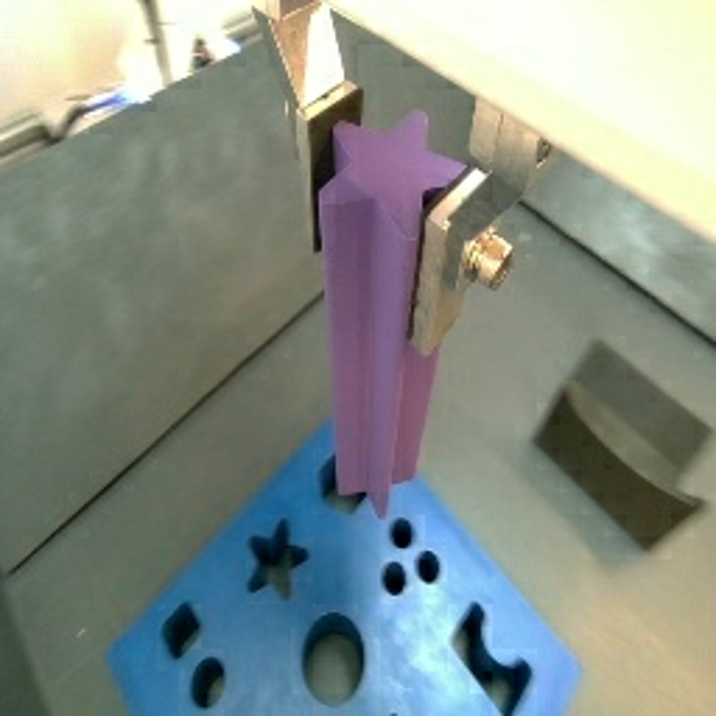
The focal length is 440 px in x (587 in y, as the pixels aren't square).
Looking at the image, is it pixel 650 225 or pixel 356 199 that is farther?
pixel 650 225

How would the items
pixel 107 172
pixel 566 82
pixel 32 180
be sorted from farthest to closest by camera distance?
1. pixel 107 172
2. pixel 32 180
3. pixel 566 82

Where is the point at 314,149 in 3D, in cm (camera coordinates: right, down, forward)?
(-1.1, -5.2, 14.3)

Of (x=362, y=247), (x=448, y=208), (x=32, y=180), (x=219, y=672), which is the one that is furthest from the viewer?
(x=32, y=180)

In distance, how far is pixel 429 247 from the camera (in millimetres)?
123

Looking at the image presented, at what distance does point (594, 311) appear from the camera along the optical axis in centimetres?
51.6

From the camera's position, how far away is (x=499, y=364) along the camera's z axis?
0.475 meters

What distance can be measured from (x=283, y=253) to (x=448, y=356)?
199mm

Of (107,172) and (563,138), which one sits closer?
(563,138)

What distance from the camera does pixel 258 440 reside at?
0.424 m

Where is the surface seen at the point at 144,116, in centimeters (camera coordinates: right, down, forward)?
(-18.7, -16.8, 39.6)

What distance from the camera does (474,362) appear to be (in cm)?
47.6

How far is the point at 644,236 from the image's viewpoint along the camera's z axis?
577 mm

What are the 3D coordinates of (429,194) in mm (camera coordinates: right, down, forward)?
(24, -38, 134)

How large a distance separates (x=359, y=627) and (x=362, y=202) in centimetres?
24.6

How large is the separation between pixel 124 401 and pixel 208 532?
11.9 centimetres

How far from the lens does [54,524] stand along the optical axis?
372 mm

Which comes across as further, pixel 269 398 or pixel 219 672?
pixel 269 398

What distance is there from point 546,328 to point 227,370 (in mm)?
357

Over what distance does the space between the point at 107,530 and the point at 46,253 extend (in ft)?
0.603

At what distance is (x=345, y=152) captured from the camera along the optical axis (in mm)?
141

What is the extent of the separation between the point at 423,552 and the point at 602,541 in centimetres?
17.9

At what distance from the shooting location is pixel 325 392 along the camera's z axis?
45.2 cm
